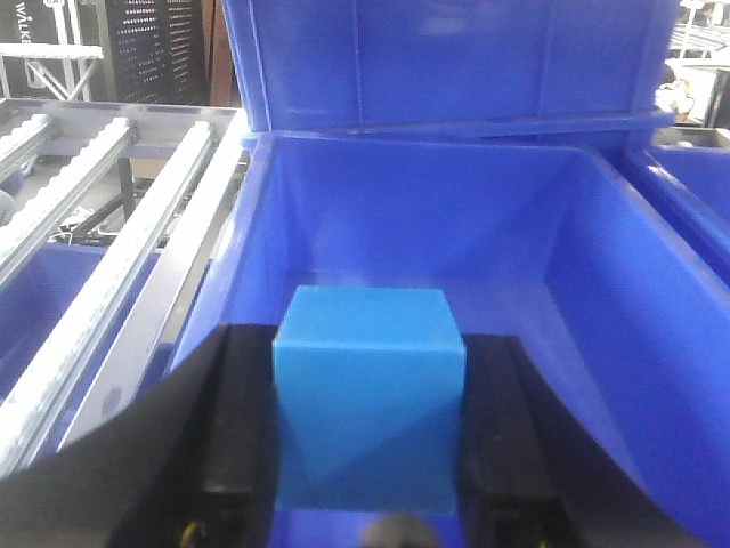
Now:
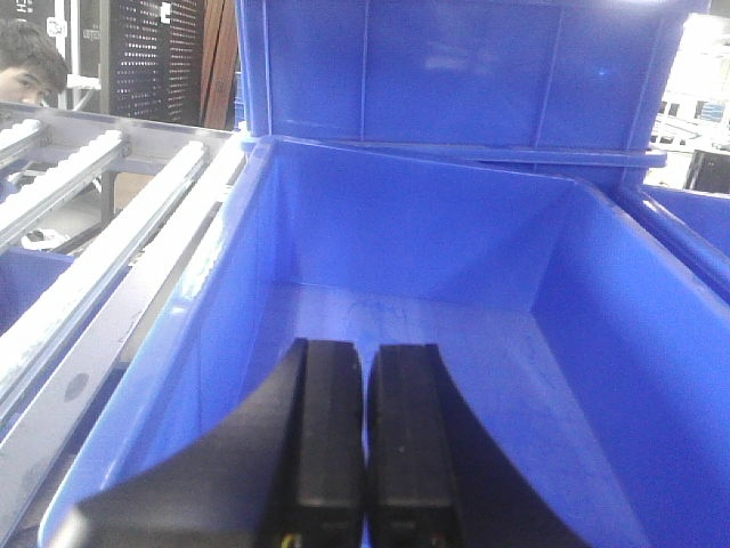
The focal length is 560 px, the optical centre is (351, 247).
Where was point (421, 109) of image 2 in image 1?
[419, 89]
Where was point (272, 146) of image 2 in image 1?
[272, 145]
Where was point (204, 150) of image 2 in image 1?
[211, 129]
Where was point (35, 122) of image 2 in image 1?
[44, 117]
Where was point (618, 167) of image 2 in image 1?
[624, 130]
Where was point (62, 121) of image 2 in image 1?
[69, 113]
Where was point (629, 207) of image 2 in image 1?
[635, 174]
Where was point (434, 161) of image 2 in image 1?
[435, 142]
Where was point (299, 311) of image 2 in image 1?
hidden
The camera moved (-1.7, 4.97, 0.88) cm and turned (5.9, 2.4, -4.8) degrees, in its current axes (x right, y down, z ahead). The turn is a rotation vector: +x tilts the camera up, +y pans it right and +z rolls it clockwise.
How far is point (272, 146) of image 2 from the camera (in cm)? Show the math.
Same point in image 1: (272, 145)
Lens distortion: small
Corrected for the turn = (272, 145) rotated by (-5.9, -2.4, 4.8) degrees = (256, 196)
Parallax in y = 196 - 146 = 50 px
Pixels from centre = 196 - 247 = -51 px
Depth = (focal length * move down - pixels from centre * move ahead) / parallax = (560 * 4.97 - (-51) * 0.88) / 50 = (2783.2 - (-44.88)) / 50 = 2828.08 / 50 = 56.6 cm
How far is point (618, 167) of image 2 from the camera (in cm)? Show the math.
Same point in image 1: (624, 130)
Lens distortion: small
Corrected for the turn = (624, 130) rotated by (-5.9, -2.4, 4.8) degrees = (598, 212)
Parallax in y = 212 - 167 = 45 px
Pixels from centre = 212 - 247 = -35 px
Depth = (focal length * move down - pixels from centre * move ahead) / parallax = (560 * 4.97 - (-35) * 0.88) / 45 = (2783.2 - (-30.8)) / 45 = 2814 / 45 = 62.5 cm
